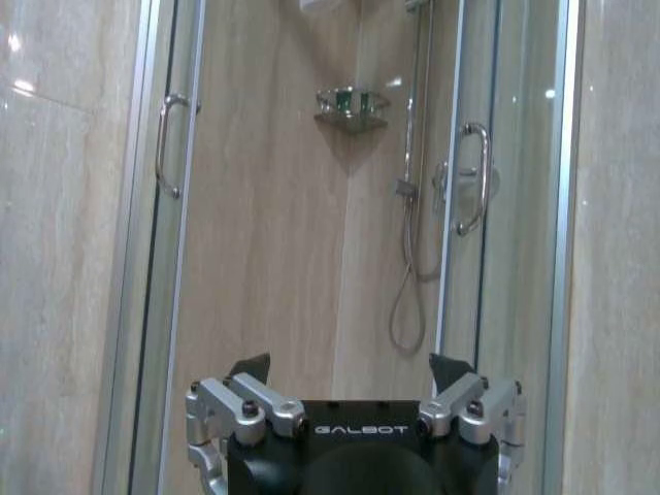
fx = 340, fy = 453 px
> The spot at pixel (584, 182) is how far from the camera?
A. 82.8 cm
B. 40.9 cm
A. 82.8 cm
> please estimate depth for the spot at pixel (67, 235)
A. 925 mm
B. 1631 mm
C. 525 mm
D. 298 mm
A. 925 mm
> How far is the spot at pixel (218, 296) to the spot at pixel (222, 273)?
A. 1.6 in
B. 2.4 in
B. 2.4 in
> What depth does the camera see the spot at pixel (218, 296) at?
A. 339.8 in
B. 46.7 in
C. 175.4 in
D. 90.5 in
B. 46.7 in
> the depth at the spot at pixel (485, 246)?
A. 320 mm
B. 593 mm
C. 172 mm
B. 593 mm
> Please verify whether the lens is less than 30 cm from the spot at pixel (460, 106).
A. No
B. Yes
A. No
